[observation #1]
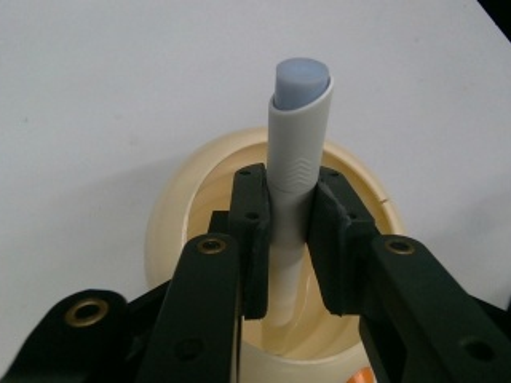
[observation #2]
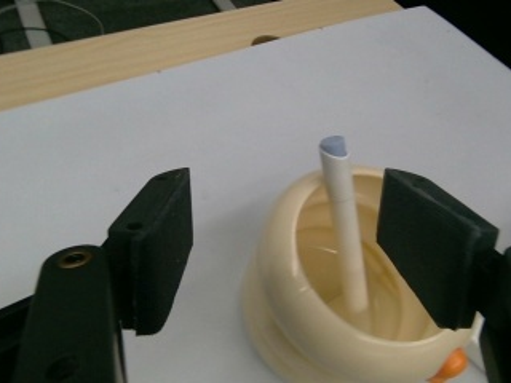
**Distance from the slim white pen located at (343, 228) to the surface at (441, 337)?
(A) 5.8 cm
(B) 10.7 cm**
(A) 5.8 cm

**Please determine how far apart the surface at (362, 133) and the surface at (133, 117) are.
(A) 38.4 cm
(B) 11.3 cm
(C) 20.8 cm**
(C) 20.8 cm

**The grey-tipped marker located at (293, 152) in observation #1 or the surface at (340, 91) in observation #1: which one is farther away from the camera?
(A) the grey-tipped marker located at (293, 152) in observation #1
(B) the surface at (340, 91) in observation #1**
(B) the surface at (340, 91) in observation #1

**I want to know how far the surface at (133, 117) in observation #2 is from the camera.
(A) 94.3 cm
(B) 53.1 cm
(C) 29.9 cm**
(C) 29.9 cm

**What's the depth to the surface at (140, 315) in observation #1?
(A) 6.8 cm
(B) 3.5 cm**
(A) 6.8 cm

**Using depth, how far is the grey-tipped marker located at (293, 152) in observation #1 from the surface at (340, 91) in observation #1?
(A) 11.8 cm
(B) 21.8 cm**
(B) 21.8 cm

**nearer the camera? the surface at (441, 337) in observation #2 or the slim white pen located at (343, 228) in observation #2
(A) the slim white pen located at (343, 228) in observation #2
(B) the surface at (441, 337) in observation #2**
(B) the surface at (441, 337) in observation #2

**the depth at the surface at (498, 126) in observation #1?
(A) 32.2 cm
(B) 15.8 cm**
(A) 32.2 cm

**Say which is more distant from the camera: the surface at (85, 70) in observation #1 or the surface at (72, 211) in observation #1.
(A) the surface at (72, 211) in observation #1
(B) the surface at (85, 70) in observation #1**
(B) the surface at (85, 70) in observation #1

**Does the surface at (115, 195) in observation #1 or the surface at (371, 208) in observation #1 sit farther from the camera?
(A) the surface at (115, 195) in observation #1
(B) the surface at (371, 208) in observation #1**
(A) the surface at (115, 195) in observation #1

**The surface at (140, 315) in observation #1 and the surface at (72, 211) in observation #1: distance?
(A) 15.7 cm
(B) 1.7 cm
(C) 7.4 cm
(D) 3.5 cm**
(A) 15.7 cm

